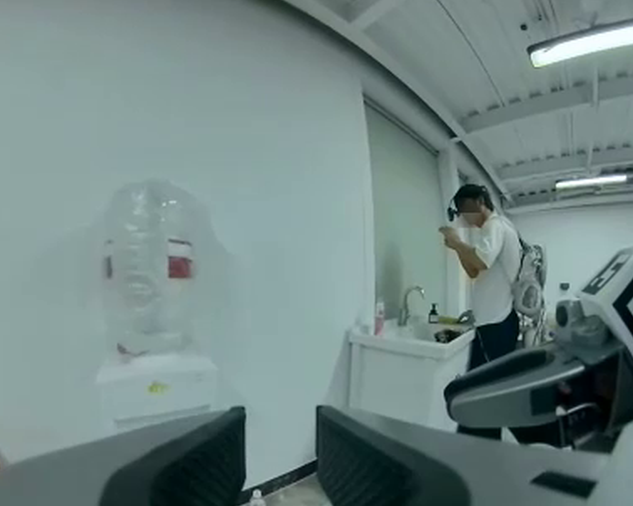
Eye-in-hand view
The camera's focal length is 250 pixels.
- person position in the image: (486, 272)
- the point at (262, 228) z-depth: 1.05 meters
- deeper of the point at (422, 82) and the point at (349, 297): the point at (422, 82)
